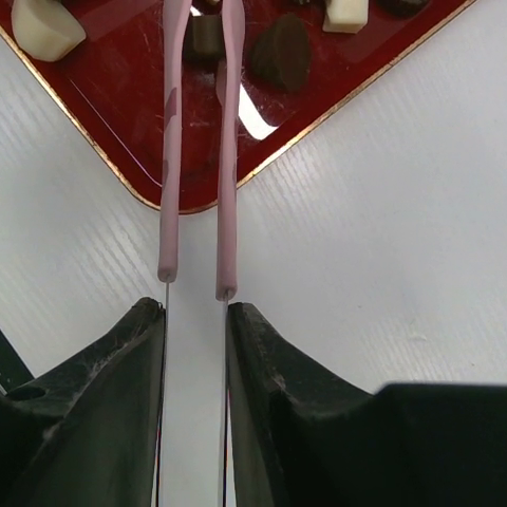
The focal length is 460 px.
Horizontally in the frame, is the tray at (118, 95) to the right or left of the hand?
left
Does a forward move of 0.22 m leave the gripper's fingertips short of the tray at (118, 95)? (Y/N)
N
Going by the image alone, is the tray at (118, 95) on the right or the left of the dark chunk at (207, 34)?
left
